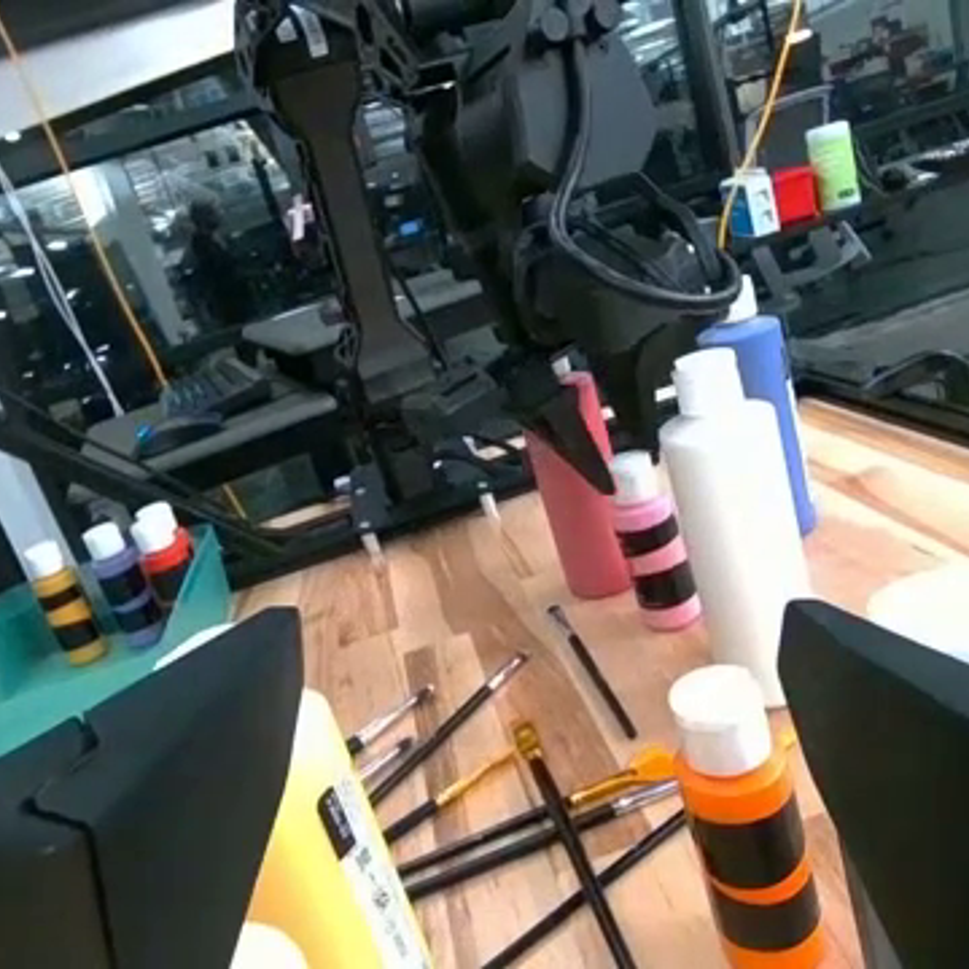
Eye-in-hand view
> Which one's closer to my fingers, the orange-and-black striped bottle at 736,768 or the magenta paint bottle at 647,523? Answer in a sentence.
Between the magenta paint bottle at 647,523 and the orange-and-black striped bottle at 736,768, the end-of-arm tool is nearest to the orange-and-black striped bottle.
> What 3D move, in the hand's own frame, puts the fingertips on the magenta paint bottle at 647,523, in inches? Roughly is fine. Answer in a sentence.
It's 3 in to the right, 5 in down and 13 in forward.
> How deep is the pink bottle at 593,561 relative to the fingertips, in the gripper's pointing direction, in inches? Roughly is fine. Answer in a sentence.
Along the tool axis, the pink bottle at 593,561 sits beyond the tool tip by 16 in.
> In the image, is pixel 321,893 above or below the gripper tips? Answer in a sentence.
In the image, pixel 321,893 is below the gripper tips.
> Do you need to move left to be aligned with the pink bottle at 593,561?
No.
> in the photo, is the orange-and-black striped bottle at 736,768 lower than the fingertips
Yes.
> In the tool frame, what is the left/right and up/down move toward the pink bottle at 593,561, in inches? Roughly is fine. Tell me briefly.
Go 2 in to the right and 7 in down.
